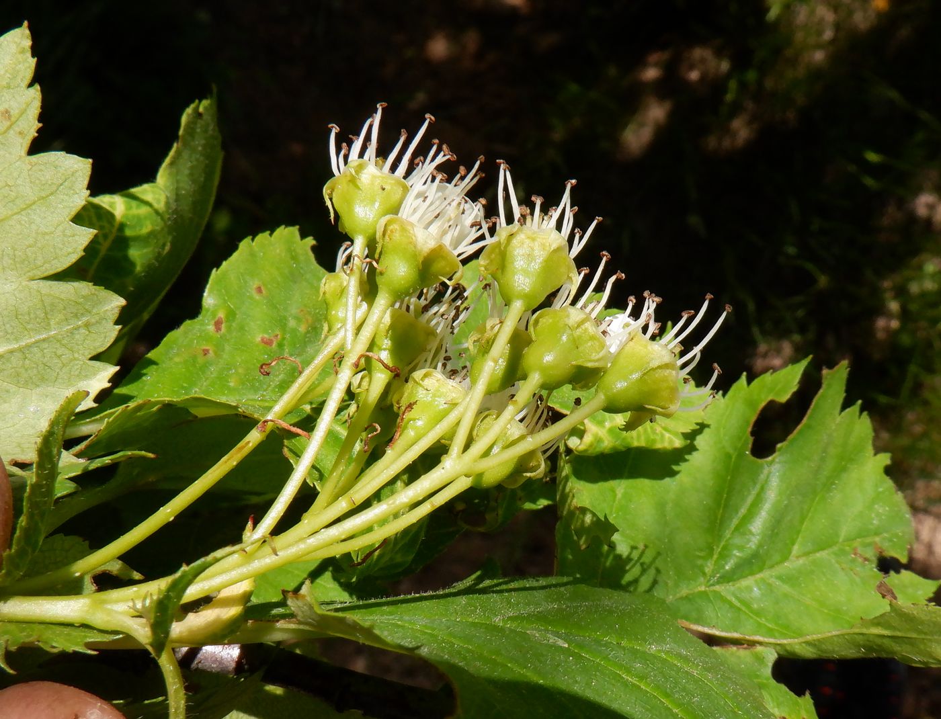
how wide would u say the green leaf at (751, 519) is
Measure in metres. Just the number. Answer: 0.029
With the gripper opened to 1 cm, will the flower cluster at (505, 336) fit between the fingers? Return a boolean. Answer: false
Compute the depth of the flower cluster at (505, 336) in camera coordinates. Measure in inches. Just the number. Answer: 3.5
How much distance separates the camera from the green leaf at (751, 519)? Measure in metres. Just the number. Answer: 0.116
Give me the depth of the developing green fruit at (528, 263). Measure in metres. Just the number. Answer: 0.090
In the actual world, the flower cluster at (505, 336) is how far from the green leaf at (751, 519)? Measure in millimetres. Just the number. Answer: 38
